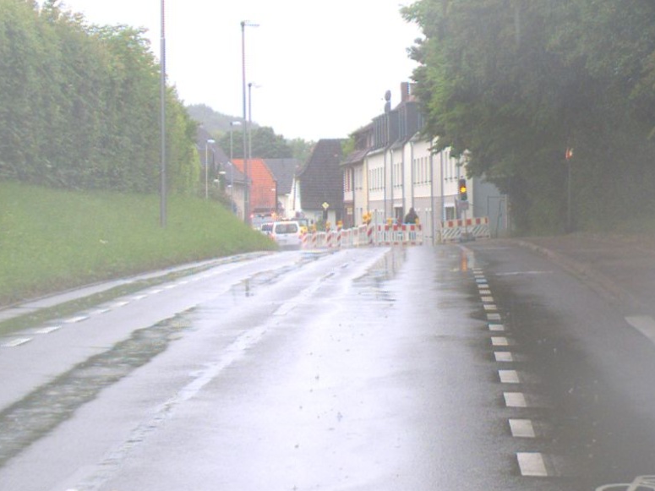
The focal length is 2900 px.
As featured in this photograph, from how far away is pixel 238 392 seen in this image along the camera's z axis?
730 inches

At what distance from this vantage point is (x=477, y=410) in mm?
17240

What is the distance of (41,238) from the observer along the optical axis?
127 feet

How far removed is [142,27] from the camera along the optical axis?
7649 cm

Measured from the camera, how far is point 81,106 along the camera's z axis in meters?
61.7

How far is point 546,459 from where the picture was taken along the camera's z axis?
47.0ft

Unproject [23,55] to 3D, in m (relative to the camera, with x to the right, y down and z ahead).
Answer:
(-5.58, -3.46, 53.20)

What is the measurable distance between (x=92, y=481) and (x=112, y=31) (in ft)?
179

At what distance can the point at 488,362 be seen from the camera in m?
20.9

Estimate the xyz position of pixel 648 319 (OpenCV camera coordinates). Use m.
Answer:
(2.95, 0.67, 26.49)

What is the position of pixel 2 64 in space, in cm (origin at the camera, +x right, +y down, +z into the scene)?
(-576, -319, 5148)

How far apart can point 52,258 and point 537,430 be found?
21195 mm

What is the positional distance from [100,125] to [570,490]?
5400cm

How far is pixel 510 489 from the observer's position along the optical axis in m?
13.3

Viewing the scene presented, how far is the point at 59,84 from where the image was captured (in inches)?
2322
